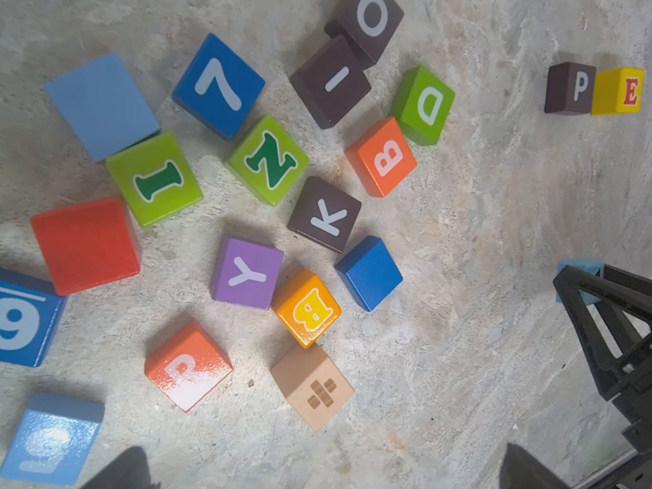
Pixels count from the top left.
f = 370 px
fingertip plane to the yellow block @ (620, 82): 22 cm
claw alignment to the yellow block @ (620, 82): 21 cm to the right, 7 cm up
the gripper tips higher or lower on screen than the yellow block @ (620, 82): lower
